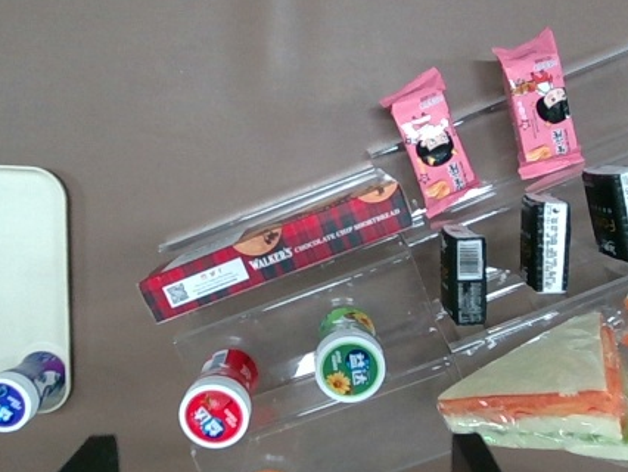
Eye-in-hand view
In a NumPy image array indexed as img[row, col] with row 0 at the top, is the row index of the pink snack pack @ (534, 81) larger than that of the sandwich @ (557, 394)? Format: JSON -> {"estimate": "no"}
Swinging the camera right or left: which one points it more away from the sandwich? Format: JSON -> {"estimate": "left"}
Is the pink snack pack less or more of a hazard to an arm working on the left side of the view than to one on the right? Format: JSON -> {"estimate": "less"}
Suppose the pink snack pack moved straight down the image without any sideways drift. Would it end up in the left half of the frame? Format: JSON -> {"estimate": "no"}
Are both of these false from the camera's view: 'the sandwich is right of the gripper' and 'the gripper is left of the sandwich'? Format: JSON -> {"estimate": "no"}
